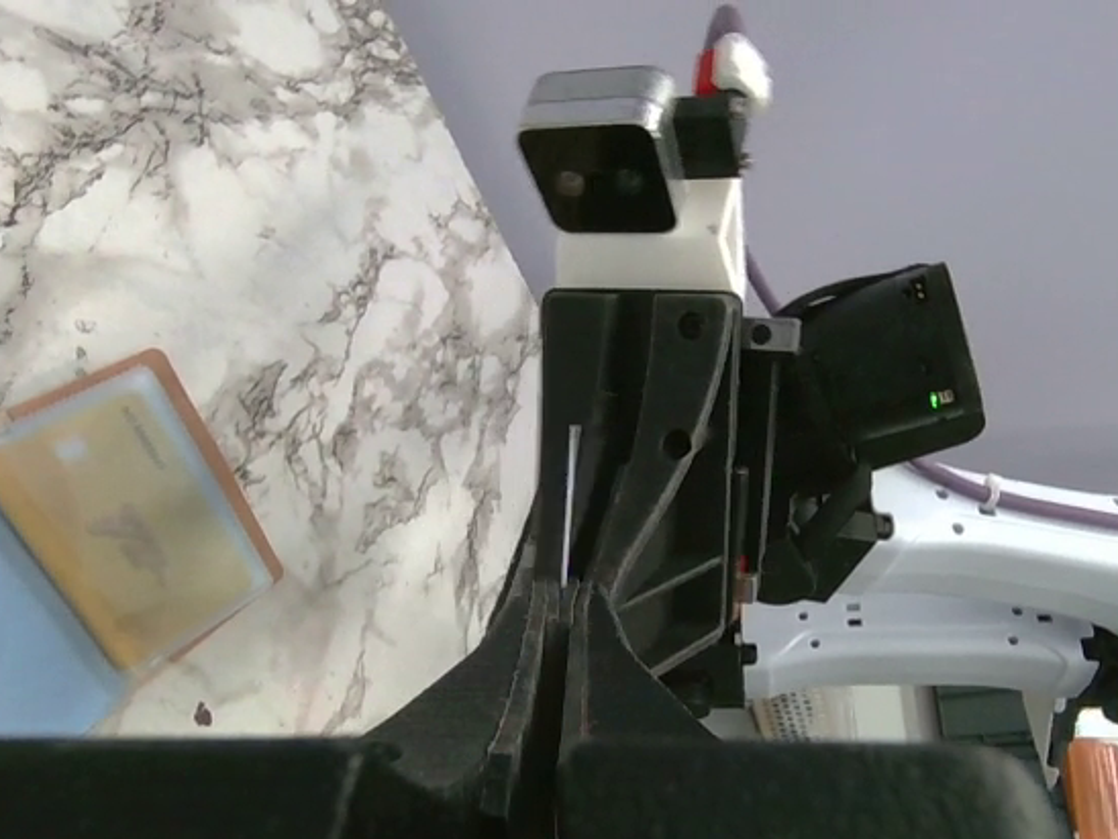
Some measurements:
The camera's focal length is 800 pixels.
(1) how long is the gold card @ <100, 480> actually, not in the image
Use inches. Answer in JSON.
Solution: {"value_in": 3.7}
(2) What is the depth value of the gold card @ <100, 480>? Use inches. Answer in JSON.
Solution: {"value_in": 10.6}
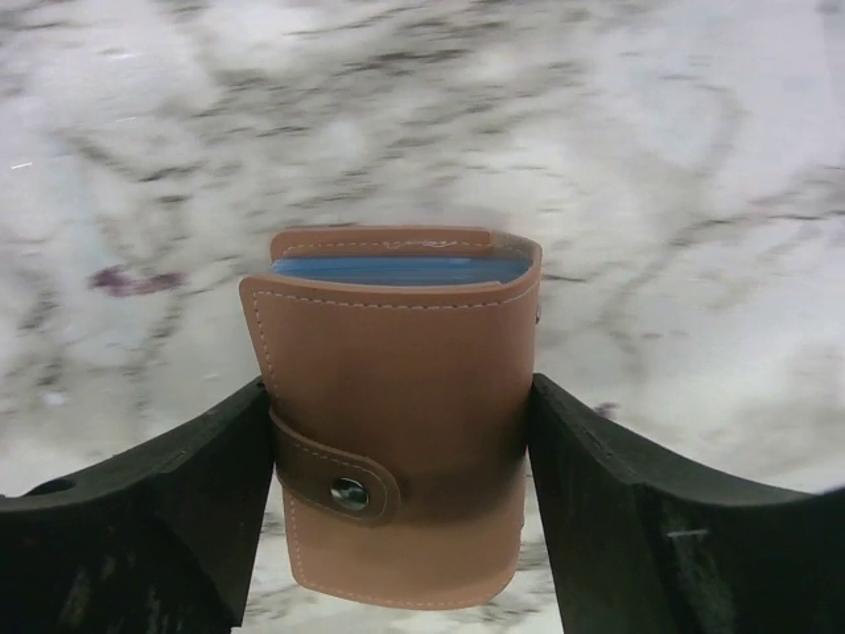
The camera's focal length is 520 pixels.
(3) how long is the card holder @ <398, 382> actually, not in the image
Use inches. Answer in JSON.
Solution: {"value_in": 4.1}
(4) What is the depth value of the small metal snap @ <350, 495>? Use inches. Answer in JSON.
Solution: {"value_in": 5.0}
